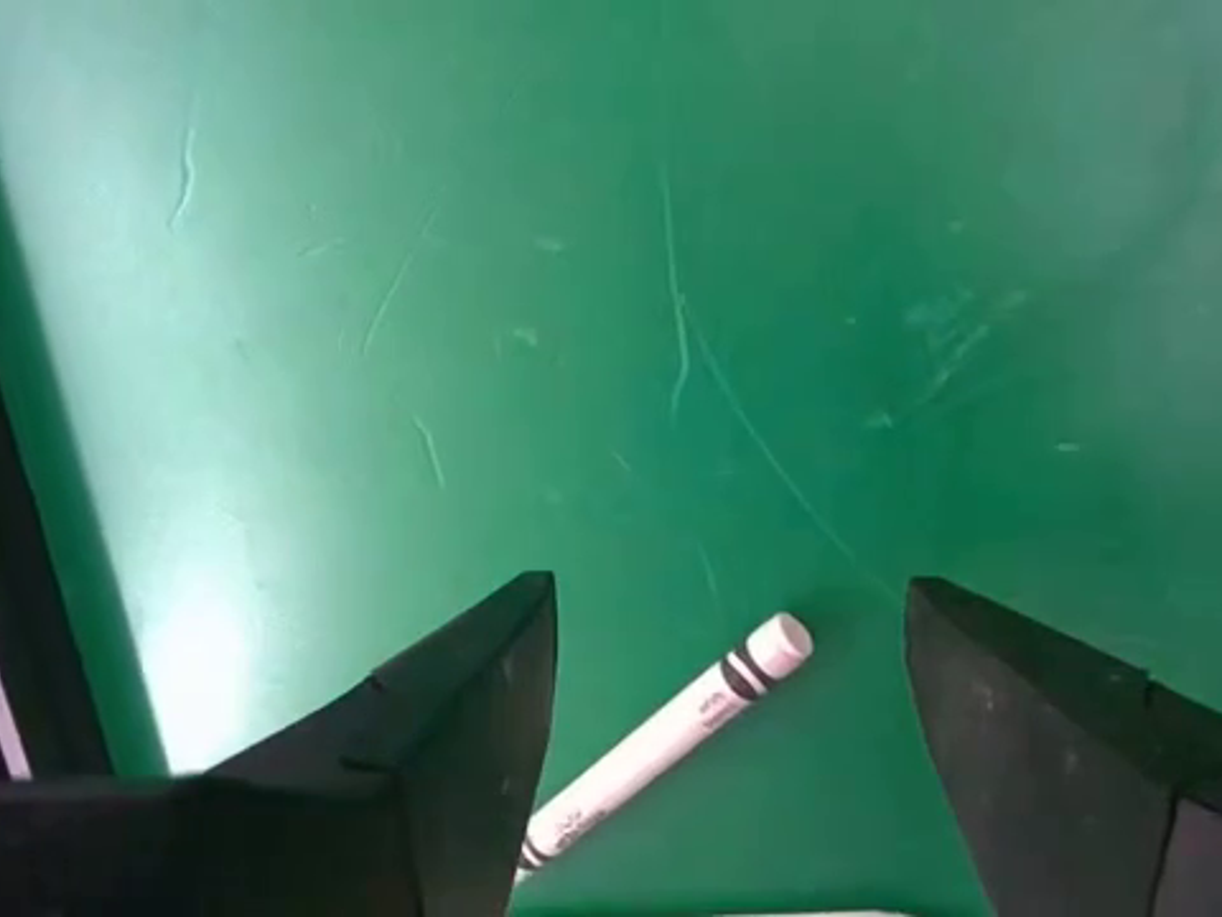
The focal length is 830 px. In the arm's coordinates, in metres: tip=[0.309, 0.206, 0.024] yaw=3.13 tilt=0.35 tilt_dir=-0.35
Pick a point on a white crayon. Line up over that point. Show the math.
White crayon: at (739, 678)
Where the gripper would land: (777, 545)
Gap right in the picture ≈ -0.005 m
Gap up in the picture ≈ -0.024 m
Picture right, in the arm's axes = (cos(yaw), sin(yaw)) = (cos(3.13), sin(3.13)) = (-1.000, 0.012)
Picture up, in the arm's axes = (-sin(yaw), cos(yaw)) = (-0.012, -1.000)
Move = gap right · picture right + gap up · picture up = -0.005 · (-1.000, 0.012) + (-0.024) · (-0.012, -1.000) = (0.005, 0.024) m
Target = tip + move = (0.309, 0.206) + (0.005, 0.024) = (0.314, 0.230) m
Distance to move = √(0.005² + 0.024²) = 0.025 m
Lined up before moving (within 0.02 m)? 0.025 ≥ 0.02, so no
